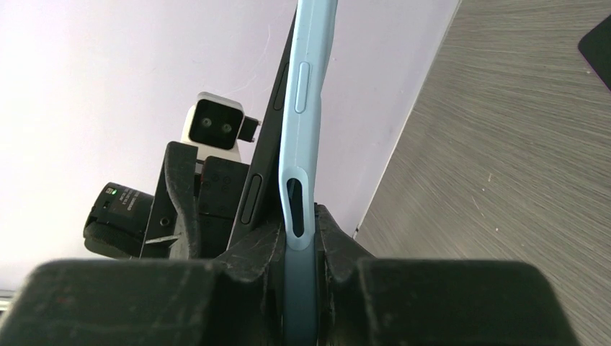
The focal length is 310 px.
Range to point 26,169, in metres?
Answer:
0.613 metres
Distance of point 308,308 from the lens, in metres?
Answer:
0.092 metres
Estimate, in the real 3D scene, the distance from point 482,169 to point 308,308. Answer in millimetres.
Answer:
394 millimetres
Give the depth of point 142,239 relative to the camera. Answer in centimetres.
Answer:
27.9 centimetres
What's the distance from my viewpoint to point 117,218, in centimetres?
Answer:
27.5 centimetres
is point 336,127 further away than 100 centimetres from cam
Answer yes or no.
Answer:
no
